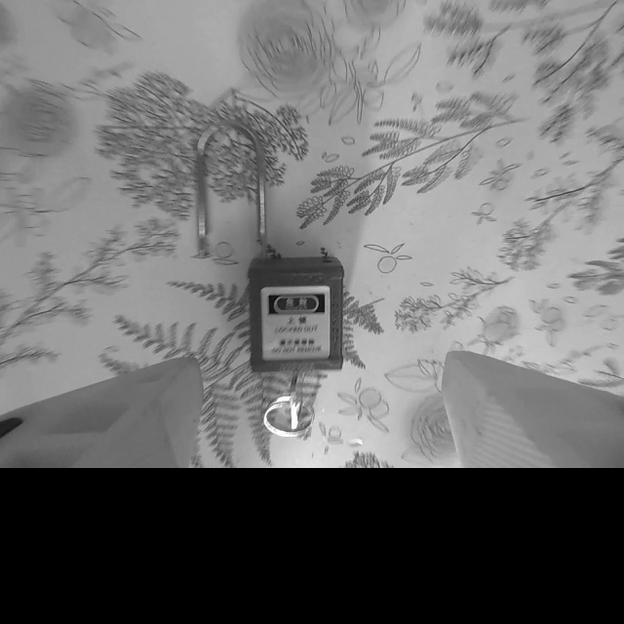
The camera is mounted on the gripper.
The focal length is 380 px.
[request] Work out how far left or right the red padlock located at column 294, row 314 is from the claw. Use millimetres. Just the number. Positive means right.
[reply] -10
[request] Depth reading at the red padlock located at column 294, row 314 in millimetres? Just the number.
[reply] 153
